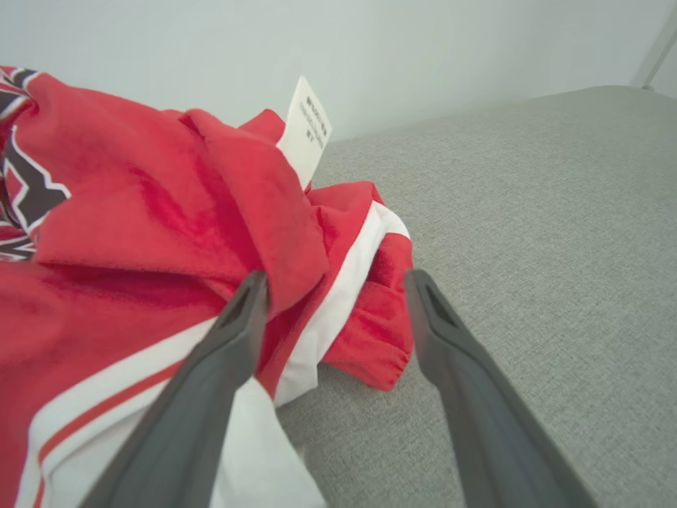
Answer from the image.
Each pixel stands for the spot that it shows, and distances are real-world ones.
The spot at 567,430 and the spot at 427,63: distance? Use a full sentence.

A string stretched from the spot at 567,430 to the spot at 427,63 would measure 46 centimeters.

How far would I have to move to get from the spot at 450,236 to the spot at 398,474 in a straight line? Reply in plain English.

Straight-line distance, the spot at 450,236 to the spot at 398,474: 14 centimeters.

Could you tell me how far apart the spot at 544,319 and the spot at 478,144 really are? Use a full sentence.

The straight-line distance between the spot at 544,319 and the spot at 478,144 is 19 centimeters.

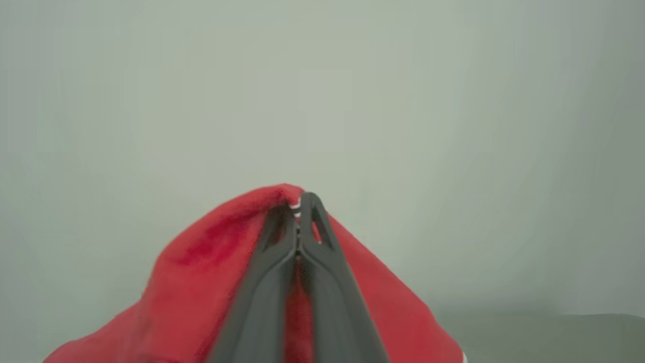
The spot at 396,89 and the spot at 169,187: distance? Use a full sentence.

A string stretched from the spot at 396,89 to the spot at 169,187 would measure 31 centimeters.

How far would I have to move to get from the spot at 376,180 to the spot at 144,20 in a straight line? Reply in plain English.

Straight-line distance, the spot at 376,180 to the spot at 144,20: 34 centimeters.

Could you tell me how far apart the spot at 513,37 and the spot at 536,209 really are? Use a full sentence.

The straight-line distance between the spot at 513,37 and the spot at 536,209 is 26 centimeters.

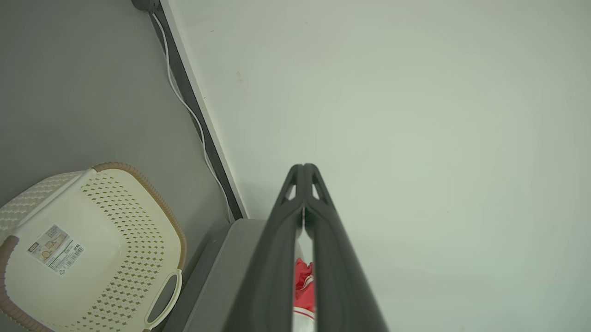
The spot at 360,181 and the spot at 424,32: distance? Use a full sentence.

A string stretched from the spot at 360,181 to the spot at 424,32 would measure 30 centimeters.

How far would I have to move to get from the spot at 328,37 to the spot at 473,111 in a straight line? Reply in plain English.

Straight-line distance, the spot at 328,37 to the spot at 473,111: 28 centimeters.

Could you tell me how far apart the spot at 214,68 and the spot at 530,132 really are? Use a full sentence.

The straight-line distance between the spot at 214,68 and the spot at 530,132 is 60 centimeters.

